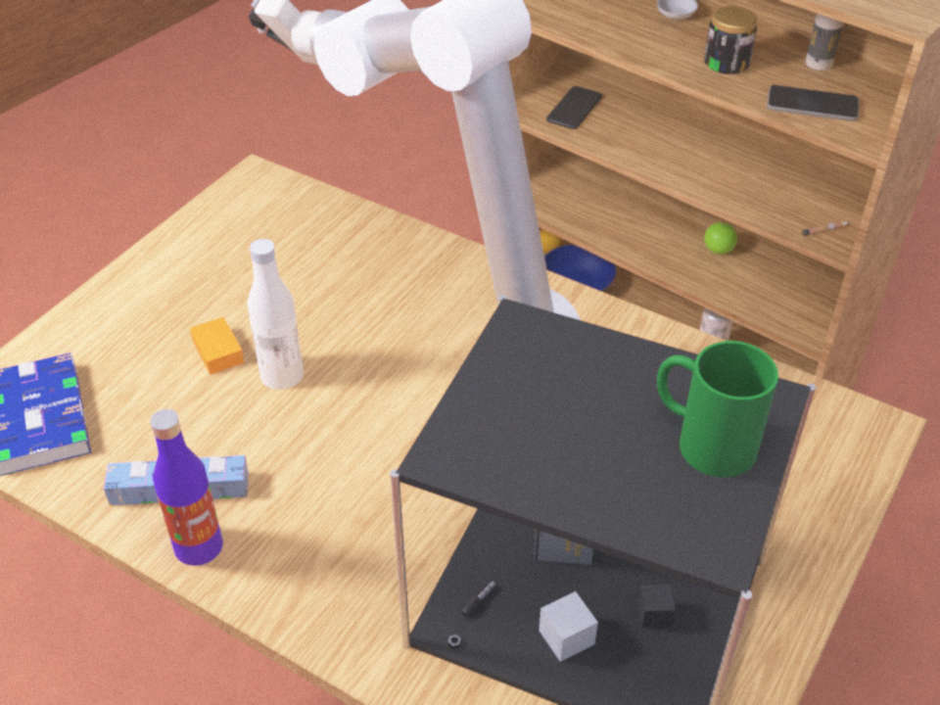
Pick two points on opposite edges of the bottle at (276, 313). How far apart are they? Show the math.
True size ≈ 5.9 cm
Edge pixels: (250, 318), (294, 310)
Size in the image = sqrt((294 - 250)^2 + (318 - 310)^2) = 45 px
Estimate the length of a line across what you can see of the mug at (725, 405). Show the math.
True size ≈ 12.6 cm
Edge pixels: (707, 346), (745, 470)
Size in the image = sqrt((745 - 707)^2 + (470 - 346)^2) = 130 px
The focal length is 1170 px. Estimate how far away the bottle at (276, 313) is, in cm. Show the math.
Depth = focal length * true size / size in the image = 1170 * 5.9 / 45 = 153.4 cm
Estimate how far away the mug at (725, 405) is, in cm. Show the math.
Depth = focal length * true size / size in the image = 1170 * 12.6 / 130 = 113.4 cm
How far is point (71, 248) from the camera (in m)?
3.301
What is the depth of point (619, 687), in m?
1.288
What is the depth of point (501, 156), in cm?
136.6
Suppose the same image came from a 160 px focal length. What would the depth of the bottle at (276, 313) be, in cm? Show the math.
Depth = focal length * true size / size in the image = 160 * 5.9 / 45 = 21.0 cm
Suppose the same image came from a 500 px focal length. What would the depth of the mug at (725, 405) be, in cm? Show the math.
Depth = focal length * true size / size in the image = 500 * 12.6 / 130 = 48.5 cm
